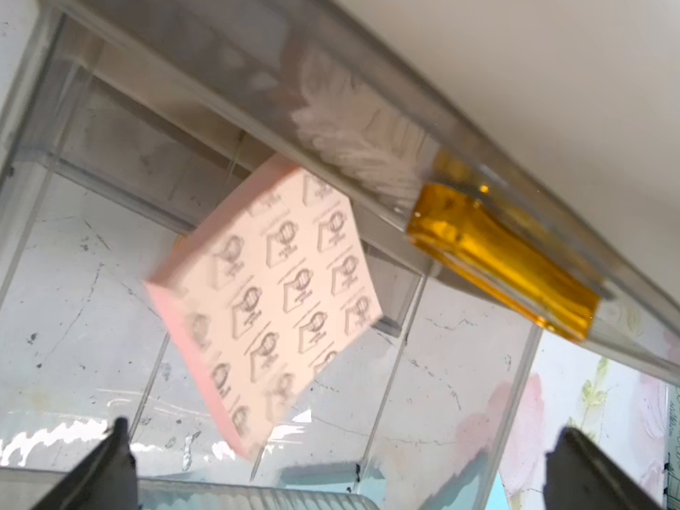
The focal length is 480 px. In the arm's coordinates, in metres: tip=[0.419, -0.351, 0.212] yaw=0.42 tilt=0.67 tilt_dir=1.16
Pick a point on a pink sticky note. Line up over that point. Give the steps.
Pink sticky note: at (261, 288)
Spot straight below the gripper: (237, 348)
Offset right in the image ≈ 0.009 m
Offset up in the image ≈ 0.017 m
Image right, in the arm's axes = (cos(yaw), sin(yaw)) = (cos(0.42), sin(0.42)) = (0.913, 0.408)
Image up, in the arm's axes = (-sin(yaw), cos(yaw)) = (-0.408, 0.913)
Move = offset right × image right + offset up × image up = 0.009 × (0.913, 0.408) + 0.017 × (-0.408, 0.913) = (0.001, 0.019) m
New position = tip + move = (0.419, -0.351) + (0.001, 0.019) = (0.420, -0.332) m
Distance to move = √(0.001² + 0.019²) = 0.019 m
Already lined up (within 0.02 m)? 0.019 < 0.02, so yes
